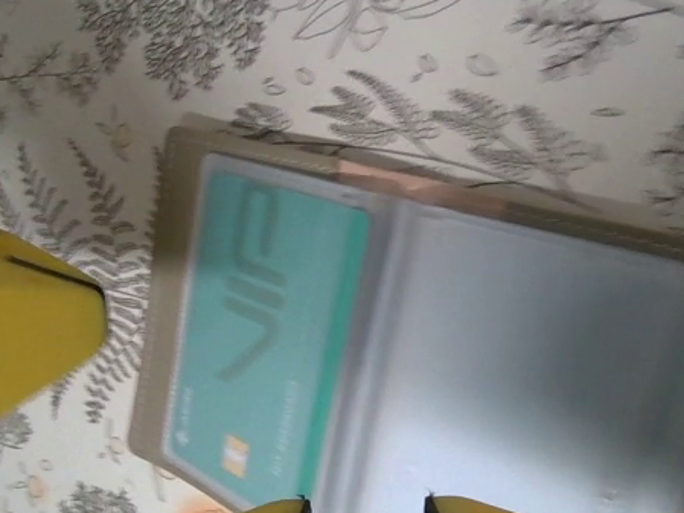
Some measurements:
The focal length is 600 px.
Input: Depth of the spot at (2, 343) from the viewer (centimetres)? No need to be exact. Tell me briefly.
Output: Close to 12 cm.
Input: Let me know the depth of the spot at (386, 34). (Unit: centimetres) No need to be exact. Answer in a sentence.
Output: The camera is 15 cm from the spot at (386, 34).
Input: What is the distance between the camera and the spot at (655, 458) (centimetres)? No need to be exact. Answer in a sentence.
Output: That's 11 cm.
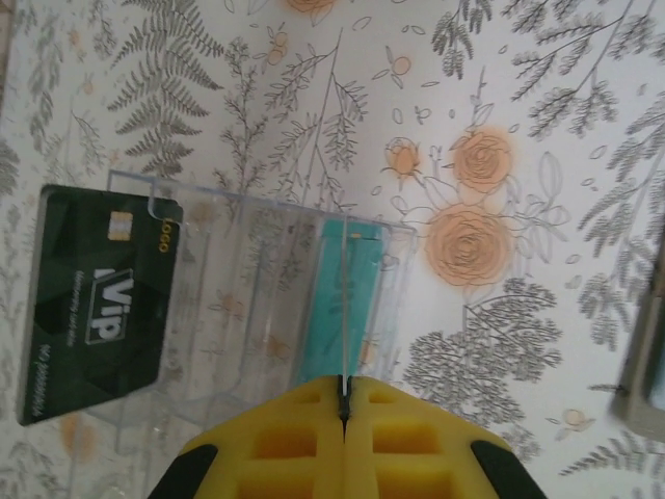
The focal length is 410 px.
Input: Depth of the spot at (409, 187) from the viewer (centimetres)? No need to be exact. Tell me briefly.
Output: Close to 21 cm.
Input: Let me know the depth of the spot at (490, 73). (Unit: centimetres) No need to be exact. Answer in a sentence.
Output: The camera is 19 cm from the spot at (490, 73).
Input: What is the distance between the camera and the spot at (37, 335) (centimetres)? No need to be exact. Answer in a sentence.
Output: That's 14 cm.
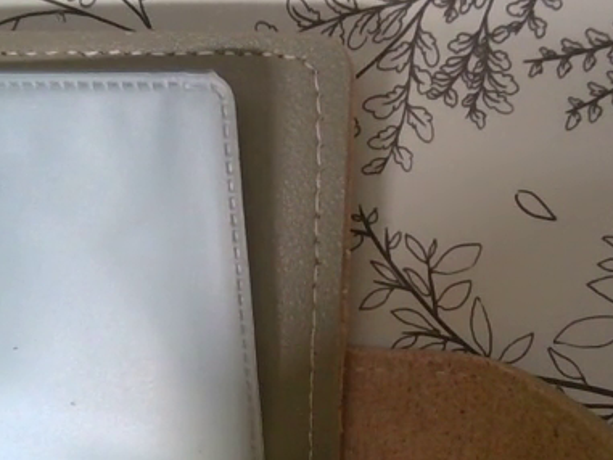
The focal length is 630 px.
Input: Depth of the spot at (218, 356) from the viewer (centimetres)? No need to be exact. Tell me briefly.
Output: Close to 9 cm.
Input: Let me know the depth of the spot at (253, 135). (Unit: centimetres) No need to be exact. Answer in a sentence.
Output: The camera is 8 cm from the spot at (253, 135).
Input: What is the distance between the camera and the spot at (433, 182) (centimetres)? No need to be exact. Answer in a sentence.
Output: That's 8 cm.
